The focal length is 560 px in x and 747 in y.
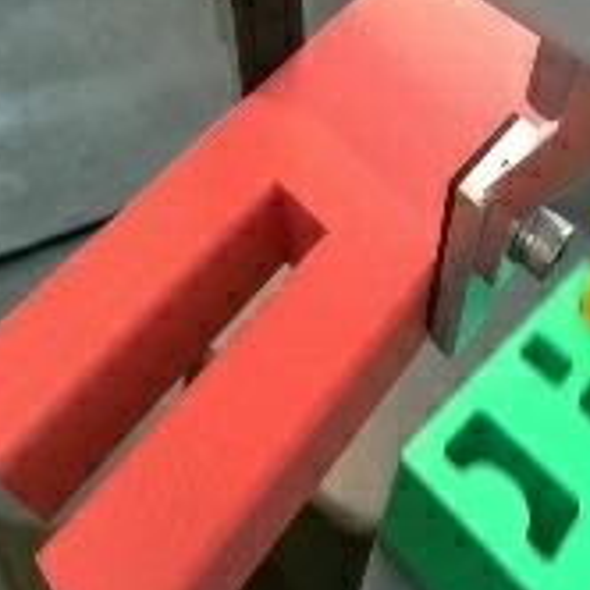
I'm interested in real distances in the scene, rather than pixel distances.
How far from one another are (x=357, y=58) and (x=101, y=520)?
108mm

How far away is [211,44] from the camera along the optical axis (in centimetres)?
50.1

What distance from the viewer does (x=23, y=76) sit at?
1.334 feet

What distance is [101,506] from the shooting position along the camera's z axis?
0.105m

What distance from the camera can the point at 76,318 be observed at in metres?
0.124

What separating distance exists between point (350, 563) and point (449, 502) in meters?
0.059

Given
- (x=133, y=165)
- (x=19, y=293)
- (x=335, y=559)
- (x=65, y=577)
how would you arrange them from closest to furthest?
(x=65, y=577) < (x=335, y=559) < (x=19, y=293) < (x=133, y=165)

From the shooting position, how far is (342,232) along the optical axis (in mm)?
128

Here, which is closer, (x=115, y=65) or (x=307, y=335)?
(x=307, y=335)

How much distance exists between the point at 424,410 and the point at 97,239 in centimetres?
26.7

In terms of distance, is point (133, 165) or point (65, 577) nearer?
point (65, 577)

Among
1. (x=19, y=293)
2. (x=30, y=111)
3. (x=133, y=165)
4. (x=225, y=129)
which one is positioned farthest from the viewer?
(x=133, y=165)

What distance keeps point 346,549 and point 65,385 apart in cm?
13.6

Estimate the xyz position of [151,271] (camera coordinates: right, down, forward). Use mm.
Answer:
(-32, -4, 127)

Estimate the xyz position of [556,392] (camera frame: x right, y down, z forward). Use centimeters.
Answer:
(15.0, 4.2, 30.8)

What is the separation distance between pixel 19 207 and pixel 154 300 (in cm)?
31.1

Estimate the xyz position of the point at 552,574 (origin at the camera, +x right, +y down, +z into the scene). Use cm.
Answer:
(11.4, 9.3, 23.4)

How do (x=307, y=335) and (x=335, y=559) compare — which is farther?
(x=335, y=559)

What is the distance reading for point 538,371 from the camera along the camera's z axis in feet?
1.131

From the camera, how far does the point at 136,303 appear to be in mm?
124

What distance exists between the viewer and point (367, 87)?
14.8 centimetres

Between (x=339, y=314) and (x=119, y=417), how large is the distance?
2.18 inches

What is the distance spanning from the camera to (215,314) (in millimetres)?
141
